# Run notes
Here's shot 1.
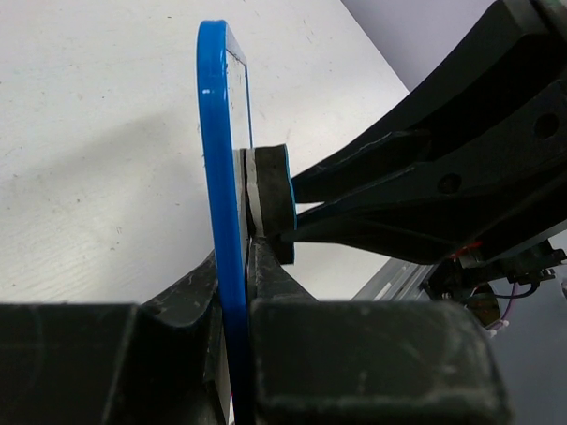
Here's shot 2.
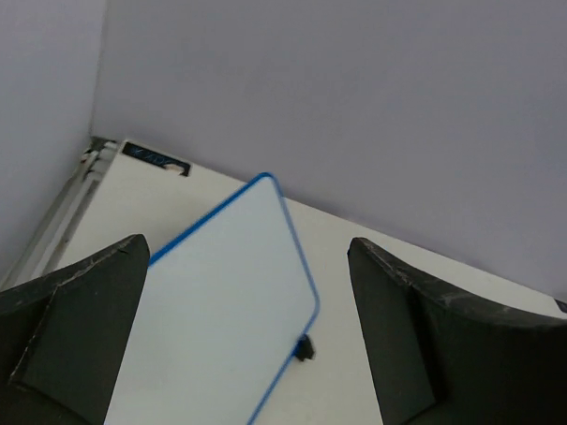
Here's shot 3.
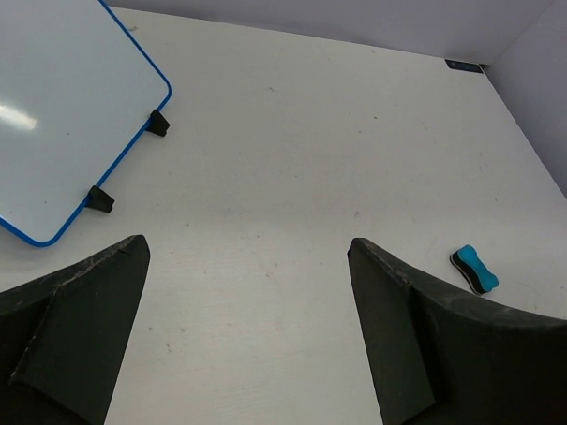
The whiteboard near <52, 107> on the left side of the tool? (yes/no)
Yes.
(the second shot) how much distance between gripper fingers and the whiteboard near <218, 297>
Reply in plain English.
The whiteboard near <218, 297> sits 8.9 inches from the gripper's fingertips.
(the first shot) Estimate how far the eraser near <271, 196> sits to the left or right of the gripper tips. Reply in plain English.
With respect to the gripper tips, the lateral displacement of the eraser near <271, 196> is 0.4 inches to the right.
